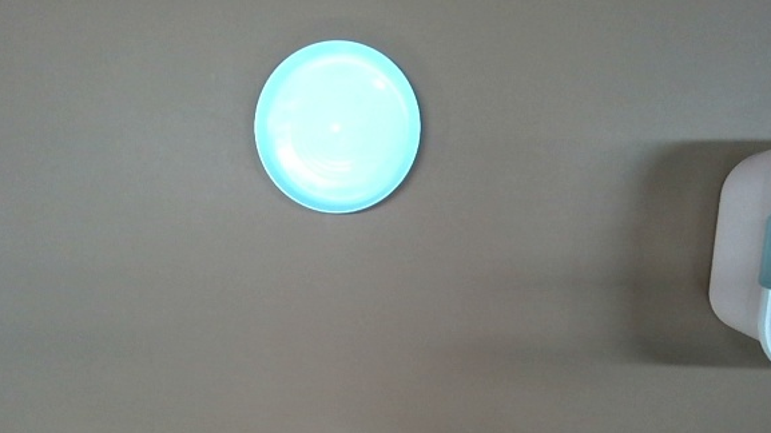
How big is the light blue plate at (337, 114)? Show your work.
Physical span ~ 18.7 cm
Edges: (338, 40), (338, 213)
Span in the image = 213 - 40 = 173 px
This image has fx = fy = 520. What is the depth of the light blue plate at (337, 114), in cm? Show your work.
Depth = focal length * physical span / span in the image = 520 * 18.7 / 173 = 56.2 cm
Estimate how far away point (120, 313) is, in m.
0.641
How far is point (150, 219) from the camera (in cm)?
61.9
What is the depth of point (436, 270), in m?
0.610
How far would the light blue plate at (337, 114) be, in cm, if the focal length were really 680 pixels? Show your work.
Depth = focal length * physical span / span in the image = 680 * 18.7 / 173 = 73.5 cm
